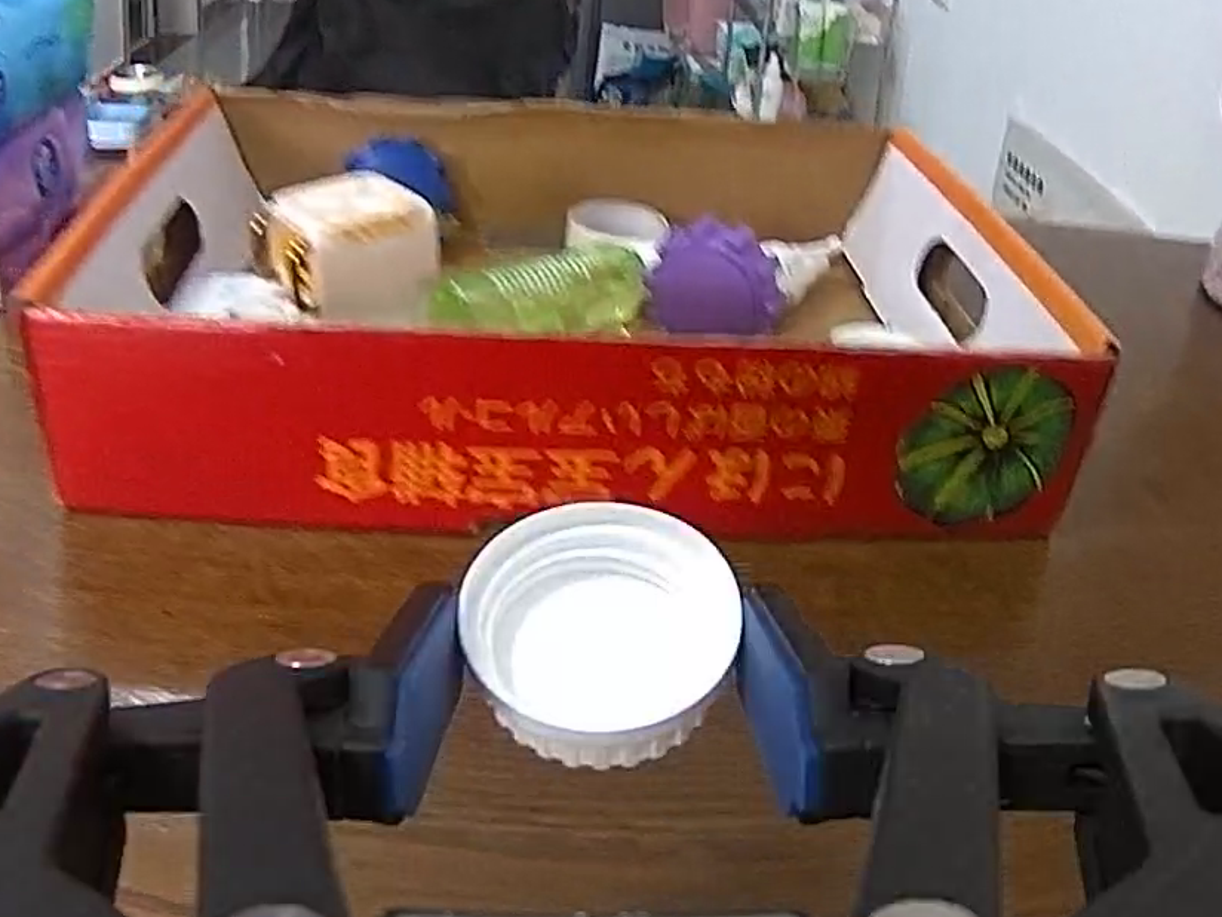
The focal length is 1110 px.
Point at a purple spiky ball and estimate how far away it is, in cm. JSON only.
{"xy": [718, 270], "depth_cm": 41.5}
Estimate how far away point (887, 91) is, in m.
2.044
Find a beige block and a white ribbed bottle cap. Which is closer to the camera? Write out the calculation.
Beige block: pixel (347, 241), depth ≈ 33.3 cm
White ribbed bottle cap: pixel (599, 626), depth ≈ 14.3 cm
Compare the depths: 14.3 < 33.3
Closer: white ribbed bottle cap
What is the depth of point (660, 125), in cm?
50.2
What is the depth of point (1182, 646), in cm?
30.1
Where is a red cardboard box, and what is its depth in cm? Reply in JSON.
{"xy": [463, 456], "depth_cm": 31.2}
